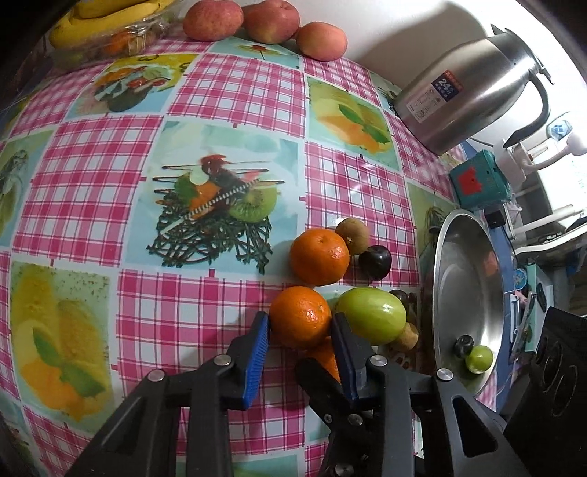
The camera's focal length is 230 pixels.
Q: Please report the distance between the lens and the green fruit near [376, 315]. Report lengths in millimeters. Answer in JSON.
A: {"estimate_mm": 130}
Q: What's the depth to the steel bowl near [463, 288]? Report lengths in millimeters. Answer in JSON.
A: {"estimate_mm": 239}
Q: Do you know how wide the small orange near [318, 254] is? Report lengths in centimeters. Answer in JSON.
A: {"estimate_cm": 3.7}
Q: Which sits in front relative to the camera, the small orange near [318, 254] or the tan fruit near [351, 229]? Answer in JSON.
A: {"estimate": "small orange"}
